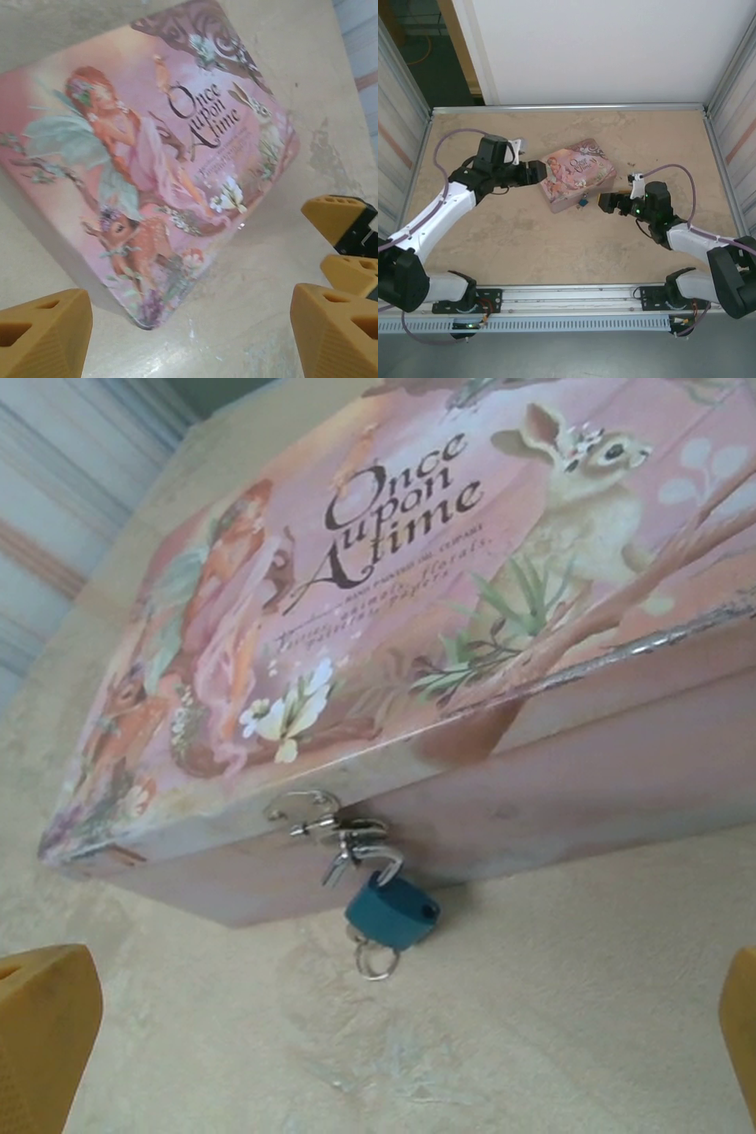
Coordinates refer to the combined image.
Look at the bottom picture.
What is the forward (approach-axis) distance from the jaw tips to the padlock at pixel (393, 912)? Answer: That'd be 8.0cm.
